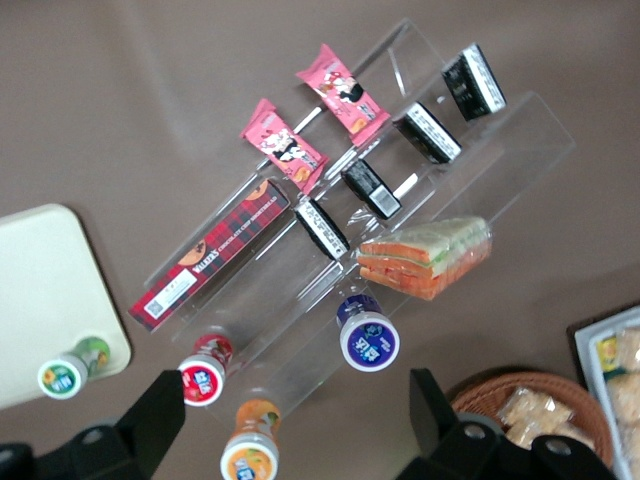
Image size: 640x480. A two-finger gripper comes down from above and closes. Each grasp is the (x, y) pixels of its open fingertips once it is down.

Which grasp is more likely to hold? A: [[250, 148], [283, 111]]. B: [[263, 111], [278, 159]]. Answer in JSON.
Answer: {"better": "A", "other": "too_narrow"}

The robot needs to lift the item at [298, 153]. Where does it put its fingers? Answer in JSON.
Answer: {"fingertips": [[253, 157], [297, 123]]}

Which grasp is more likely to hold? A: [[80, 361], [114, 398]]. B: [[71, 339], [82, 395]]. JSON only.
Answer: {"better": "B", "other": "finger_hits_object"}

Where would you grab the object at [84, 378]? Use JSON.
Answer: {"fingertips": [[57, 344], [98, 383]]}

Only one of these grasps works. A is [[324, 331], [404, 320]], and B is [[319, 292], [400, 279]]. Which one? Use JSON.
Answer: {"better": "A", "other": "misses"}

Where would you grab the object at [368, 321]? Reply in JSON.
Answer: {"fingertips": [[330, 346], [400, 318]]}

